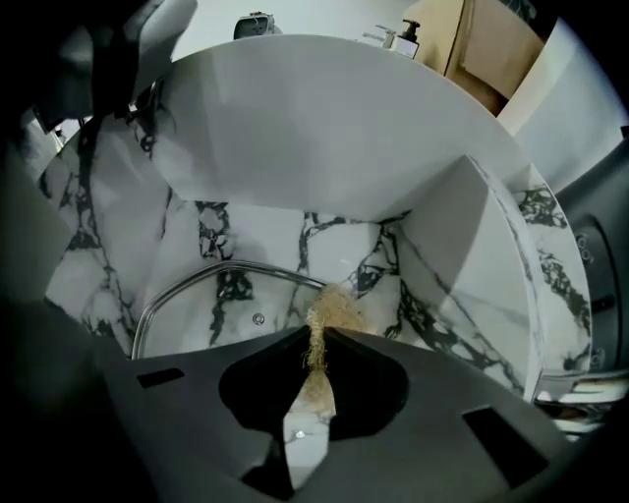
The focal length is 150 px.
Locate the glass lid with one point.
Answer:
[221,308]

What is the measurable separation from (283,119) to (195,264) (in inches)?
6.75

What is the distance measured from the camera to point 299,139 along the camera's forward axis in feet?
0.34

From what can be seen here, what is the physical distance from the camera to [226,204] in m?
0.18

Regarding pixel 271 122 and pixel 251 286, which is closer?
pixel 271 122

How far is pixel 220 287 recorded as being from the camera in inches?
5.47

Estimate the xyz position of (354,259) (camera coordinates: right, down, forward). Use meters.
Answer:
(0.042, 0.007, 0.174)

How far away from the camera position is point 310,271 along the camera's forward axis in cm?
16.0

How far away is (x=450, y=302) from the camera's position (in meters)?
0.10

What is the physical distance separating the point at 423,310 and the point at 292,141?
0.20 meters

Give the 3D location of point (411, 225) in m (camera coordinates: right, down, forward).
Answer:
(0.113, -0.035, 0.162)

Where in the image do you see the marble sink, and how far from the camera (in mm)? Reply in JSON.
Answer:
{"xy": [246, 230], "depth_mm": 167}

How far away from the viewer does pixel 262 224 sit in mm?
173

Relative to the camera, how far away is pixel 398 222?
0.19 m

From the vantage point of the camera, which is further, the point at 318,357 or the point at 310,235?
the point at 310,235

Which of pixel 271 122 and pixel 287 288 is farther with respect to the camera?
pixel 287 288

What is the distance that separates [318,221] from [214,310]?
15.8cm

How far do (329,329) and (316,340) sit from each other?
0.040 ft

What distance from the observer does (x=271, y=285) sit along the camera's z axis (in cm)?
14.9
